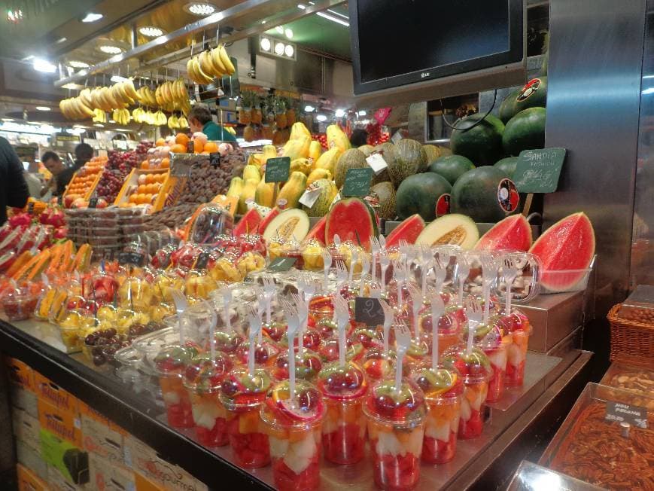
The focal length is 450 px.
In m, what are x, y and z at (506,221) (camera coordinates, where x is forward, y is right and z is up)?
(1.85, 0.73, 0.10)

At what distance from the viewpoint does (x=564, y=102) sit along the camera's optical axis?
6.52 ft

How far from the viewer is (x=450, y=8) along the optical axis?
2.17 meters

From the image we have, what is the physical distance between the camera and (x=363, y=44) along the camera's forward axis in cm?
260

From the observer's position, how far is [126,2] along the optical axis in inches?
175

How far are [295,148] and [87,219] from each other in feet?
4.77

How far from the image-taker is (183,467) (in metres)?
1.06

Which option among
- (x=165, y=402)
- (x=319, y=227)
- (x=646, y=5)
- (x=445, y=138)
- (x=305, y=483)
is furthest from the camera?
(x=445, y=138)

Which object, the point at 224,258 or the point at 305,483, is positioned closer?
the point at 305,483

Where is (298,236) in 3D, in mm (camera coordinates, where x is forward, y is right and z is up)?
(2514, -159, 52)

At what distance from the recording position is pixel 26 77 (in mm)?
8800

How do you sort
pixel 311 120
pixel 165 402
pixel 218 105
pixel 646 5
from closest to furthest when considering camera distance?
pixel 165 402
pixel 646 5
pixel 218 105
pixel 311 120

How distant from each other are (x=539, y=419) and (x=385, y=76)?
77.9 inches

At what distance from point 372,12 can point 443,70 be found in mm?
591

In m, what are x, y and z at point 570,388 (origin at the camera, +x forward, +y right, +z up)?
(1.37, 0.74, -0.43)

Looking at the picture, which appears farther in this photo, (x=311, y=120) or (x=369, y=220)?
(x=311, y=120)

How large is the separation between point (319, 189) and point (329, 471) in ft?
6.63

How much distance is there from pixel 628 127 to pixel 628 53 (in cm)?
30

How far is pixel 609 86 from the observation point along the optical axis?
189 cm

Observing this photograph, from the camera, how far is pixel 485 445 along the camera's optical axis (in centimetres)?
96

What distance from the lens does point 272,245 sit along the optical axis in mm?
2222

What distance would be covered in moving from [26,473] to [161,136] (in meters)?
8.30

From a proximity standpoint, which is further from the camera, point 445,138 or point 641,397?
point 445,138
